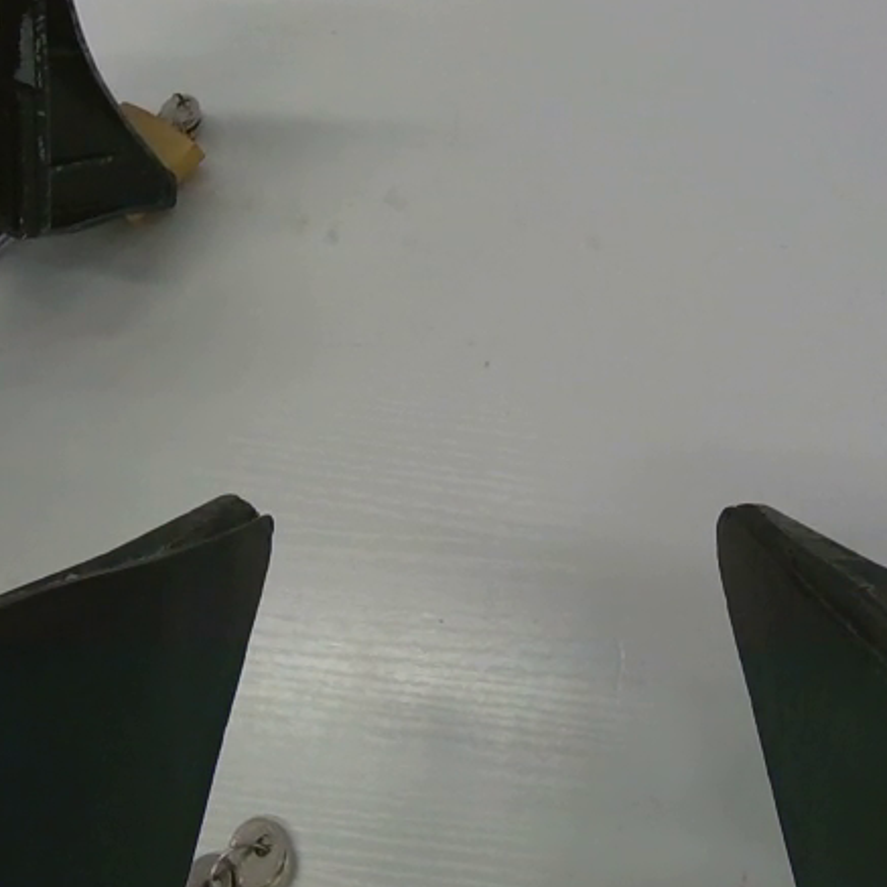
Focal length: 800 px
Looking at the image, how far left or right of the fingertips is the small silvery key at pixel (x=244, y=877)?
Left: 7.3 cm
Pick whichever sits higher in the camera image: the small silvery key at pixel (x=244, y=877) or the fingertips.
The fingertips
